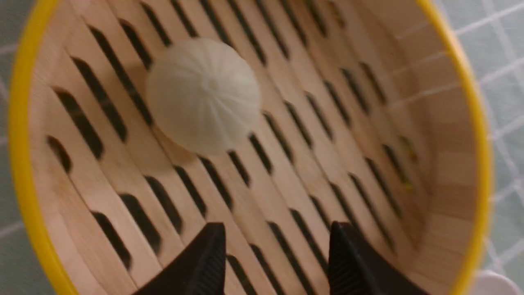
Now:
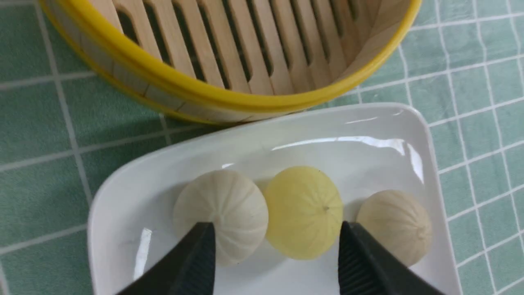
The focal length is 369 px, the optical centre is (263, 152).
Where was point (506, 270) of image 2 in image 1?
out of view
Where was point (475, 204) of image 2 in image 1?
out of view
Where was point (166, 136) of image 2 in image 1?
out of view
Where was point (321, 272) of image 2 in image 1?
out of view
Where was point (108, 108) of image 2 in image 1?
out of view
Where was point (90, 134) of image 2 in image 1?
out of view
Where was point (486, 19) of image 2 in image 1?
out of view
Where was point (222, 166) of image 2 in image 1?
out of view
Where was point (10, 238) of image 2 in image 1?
out of view
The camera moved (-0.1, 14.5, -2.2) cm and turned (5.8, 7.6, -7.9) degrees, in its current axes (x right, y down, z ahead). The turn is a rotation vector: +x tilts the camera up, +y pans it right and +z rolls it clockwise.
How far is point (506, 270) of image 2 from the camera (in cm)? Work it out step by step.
Match in image 1: out of view, so can't triangulate
Estimated depth ~ 33.9 cm
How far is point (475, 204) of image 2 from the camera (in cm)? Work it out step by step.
Match in image 1: out of view, so can't triangulate
Estimated depth ~ 32.9 cm
